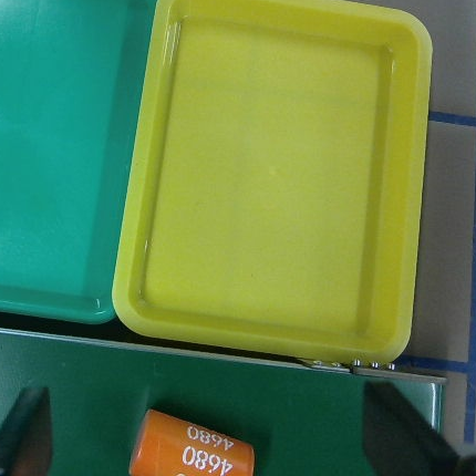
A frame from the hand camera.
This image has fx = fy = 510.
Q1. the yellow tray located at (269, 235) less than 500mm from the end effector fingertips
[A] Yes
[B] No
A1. A

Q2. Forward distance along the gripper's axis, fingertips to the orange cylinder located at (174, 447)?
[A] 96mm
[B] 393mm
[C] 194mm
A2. C

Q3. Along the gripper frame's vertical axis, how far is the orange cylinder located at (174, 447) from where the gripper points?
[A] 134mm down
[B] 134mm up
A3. A

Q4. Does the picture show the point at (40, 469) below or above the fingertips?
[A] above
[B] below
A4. B

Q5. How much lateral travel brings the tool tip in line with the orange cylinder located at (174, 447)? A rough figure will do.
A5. 6mm left

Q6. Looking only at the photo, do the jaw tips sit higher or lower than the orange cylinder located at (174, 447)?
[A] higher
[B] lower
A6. A

